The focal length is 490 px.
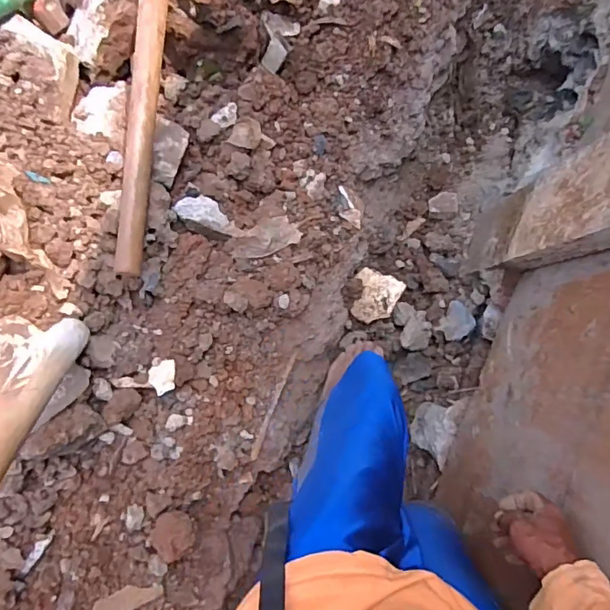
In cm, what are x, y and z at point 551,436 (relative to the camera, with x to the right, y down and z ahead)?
(35.7, 19.1, 71.2)

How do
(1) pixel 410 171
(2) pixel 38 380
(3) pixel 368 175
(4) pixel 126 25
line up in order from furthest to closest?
(1) pixel 410 171
(3) pixel 368 175
(4) pixel 126 25
(2) pixel 38 380

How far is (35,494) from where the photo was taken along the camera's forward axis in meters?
0.836

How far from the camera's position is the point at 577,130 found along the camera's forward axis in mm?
1058

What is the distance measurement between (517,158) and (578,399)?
82.6 centimetres

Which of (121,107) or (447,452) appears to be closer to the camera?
(121,107)

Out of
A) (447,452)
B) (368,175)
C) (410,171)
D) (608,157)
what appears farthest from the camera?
(410,171)

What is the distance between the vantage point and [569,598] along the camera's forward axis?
46.3 cm

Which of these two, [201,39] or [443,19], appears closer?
[201,39]

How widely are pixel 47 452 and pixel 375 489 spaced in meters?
0.568

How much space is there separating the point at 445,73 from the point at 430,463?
38.25 inches

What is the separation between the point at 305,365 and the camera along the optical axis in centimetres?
115.2

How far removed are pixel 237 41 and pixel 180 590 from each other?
108.6 centimetres

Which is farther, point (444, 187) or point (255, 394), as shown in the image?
point (444, 187)

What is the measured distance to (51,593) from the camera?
858 mm

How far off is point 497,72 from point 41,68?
45.66 inches

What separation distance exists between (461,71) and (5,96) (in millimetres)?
1126

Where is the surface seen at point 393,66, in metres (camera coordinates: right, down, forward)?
(0.192, -0.519, 1.069)

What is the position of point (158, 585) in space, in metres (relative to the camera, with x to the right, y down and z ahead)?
(-0.282, 0.540, 0.946)

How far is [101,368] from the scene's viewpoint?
2.822 ft

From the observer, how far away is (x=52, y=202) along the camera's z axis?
76.1 cm

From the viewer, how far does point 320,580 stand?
440 millimetres

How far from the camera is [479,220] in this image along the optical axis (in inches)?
53.49
